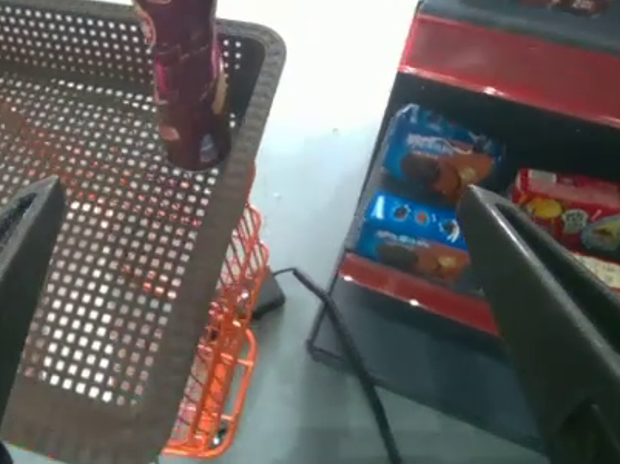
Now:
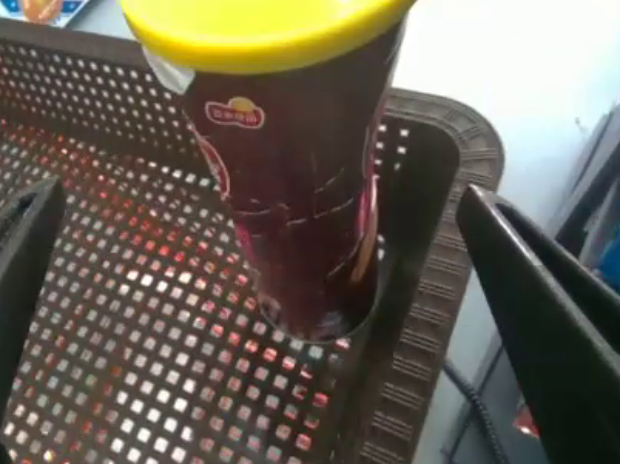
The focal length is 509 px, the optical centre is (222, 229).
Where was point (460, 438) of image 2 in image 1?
[318, 329]
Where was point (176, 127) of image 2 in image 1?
[93, 56]
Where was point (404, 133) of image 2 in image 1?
[238, 44]
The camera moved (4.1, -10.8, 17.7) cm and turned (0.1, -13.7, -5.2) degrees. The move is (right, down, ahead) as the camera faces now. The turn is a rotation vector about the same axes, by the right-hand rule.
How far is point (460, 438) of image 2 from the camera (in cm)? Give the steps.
In image 1: (318, 329)
Lens distortion: small
With the camera's turn undone = (318, 329) rotated by (-0.1, 13.7, 5.2) degrees = (442, 352)
Parallax in y = 352 - 438 = -86 px
Pixels from centre = 352 - 229 = 123 px
Depth = (focal length * move down - pixels from centre * move ahead) / parallax = (509 * (-10.8) - 123 * 17.7) / (-86) = (-5497.2 - 2177.1) / (-86) = -7674.3 / (-86) = 89.2 cm
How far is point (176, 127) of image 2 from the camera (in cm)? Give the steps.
In image 1: (93, 56)
Lens distortion: small
With the camera's turn undone = (93, 56) rotated by (-0.1, 13.7, 5.2) degrees = (233, 56)
Parallax in y = 56 - 127 = -71 px
Pixels from centre = 56 - 229 = -173 px
Depth = (focal length * move down - pixels from centre * move ahead) / parallax = (509 * (-10.8) - (-173) * 17.7) / (-71) = (-5497.2 - (-3062.1)) / (-71) = -2435.1 / (-71) = 34.3 cm
